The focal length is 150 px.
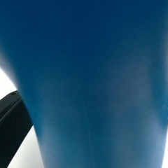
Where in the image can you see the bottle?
[94,70]

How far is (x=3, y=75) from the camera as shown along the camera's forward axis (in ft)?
0.911

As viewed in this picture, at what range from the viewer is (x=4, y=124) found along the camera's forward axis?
0.066m

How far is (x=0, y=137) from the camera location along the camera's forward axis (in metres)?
0.064

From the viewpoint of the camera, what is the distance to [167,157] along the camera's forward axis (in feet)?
0.423

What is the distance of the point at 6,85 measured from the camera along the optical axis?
0.817 ft

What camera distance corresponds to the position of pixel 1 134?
6.4 centimetres

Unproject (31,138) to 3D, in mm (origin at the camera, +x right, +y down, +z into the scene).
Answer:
(-56, 58, 163)

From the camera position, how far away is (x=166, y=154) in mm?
131

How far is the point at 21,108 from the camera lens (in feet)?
0.262
